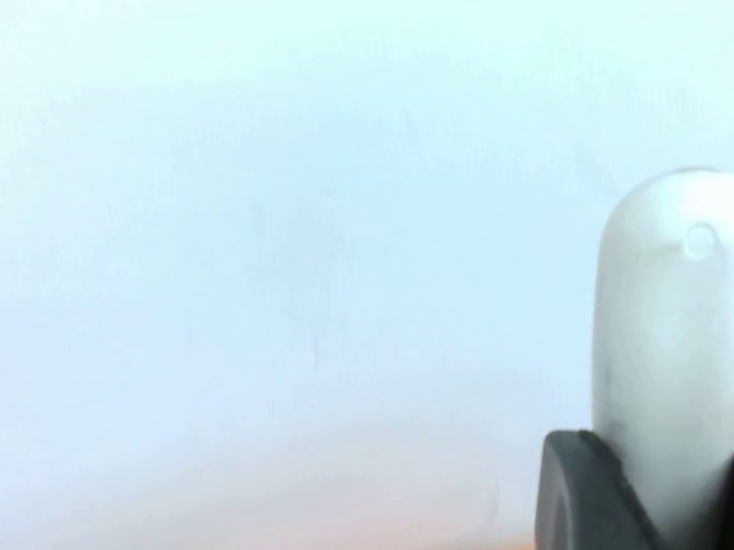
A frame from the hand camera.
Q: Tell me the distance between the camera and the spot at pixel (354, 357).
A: Approx. 27.6 centimetres
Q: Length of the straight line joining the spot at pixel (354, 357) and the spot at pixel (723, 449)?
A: Approx. 17.5 centimetres
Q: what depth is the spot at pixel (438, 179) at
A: Approx. 27.4 centimetres
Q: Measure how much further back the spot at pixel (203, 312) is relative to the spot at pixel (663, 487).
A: Approx. 14.9 centimetres
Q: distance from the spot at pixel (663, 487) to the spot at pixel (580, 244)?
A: Approx. 19.1 centimetres
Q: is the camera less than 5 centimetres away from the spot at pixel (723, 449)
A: No
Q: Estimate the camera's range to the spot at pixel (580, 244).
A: Approx. 29.3 centimetres
